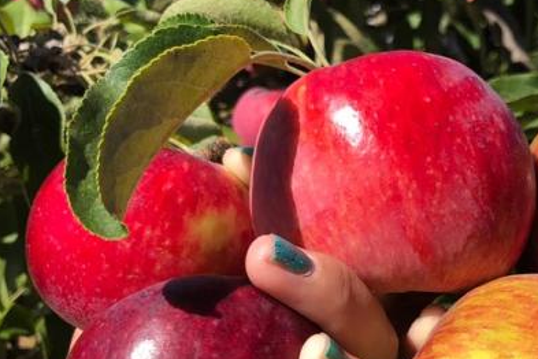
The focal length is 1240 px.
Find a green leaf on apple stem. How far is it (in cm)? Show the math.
Pixel: (143, 114)
Edges: (71, 207), (211, 26)
Size in the image = sqrt((211 - 71)^2 + (207 - 26)^2) = 229 px
Real size: about 5.7 cm
Depth = focal length * real size / size in the image = 1240 * 5.7 / 229 = 30.9 cm
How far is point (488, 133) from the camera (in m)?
0.356
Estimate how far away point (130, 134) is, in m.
0.310
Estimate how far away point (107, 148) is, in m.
0.303
